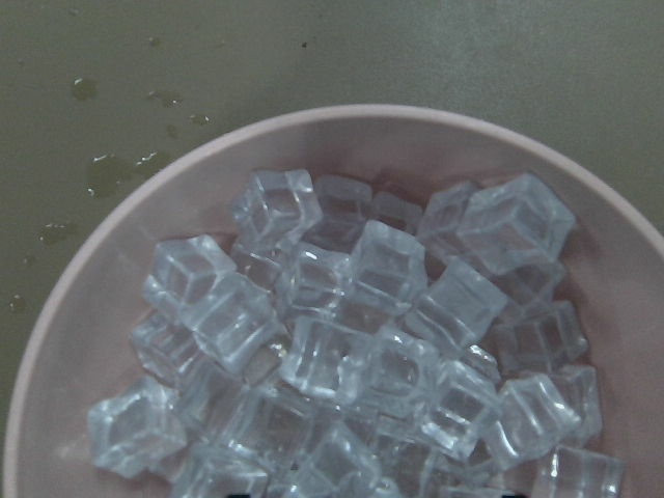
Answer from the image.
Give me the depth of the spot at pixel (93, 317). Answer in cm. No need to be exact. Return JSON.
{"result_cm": 15}
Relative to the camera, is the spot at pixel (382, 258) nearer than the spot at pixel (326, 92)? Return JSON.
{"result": true}
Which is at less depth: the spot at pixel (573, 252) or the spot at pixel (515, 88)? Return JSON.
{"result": "spot at pixel (573, 252)"}
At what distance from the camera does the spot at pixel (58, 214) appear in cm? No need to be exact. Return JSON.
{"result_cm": 24}
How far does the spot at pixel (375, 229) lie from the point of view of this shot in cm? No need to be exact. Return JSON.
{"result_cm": 17}
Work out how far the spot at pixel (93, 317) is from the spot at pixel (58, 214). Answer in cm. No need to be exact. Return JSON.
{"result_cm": 11}
